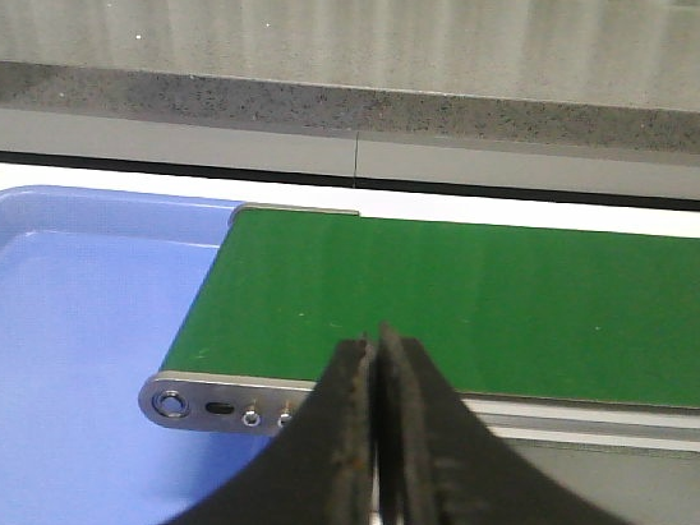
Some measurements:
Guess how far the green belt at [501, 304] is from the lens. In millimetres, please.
313
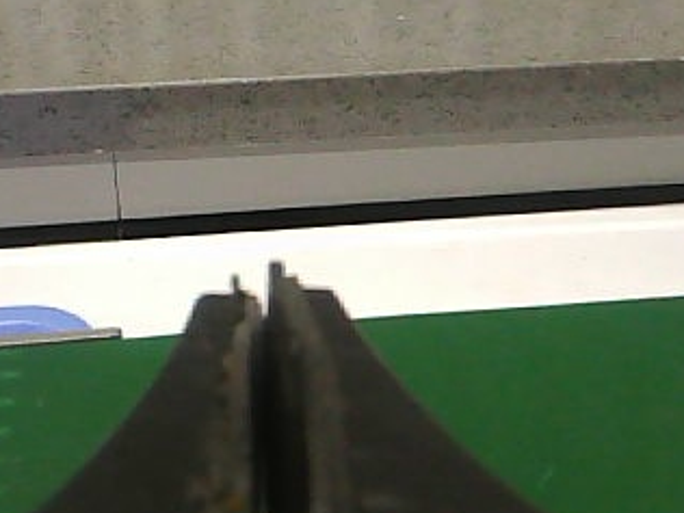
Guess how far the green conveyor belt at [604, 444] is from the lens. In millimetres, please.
364
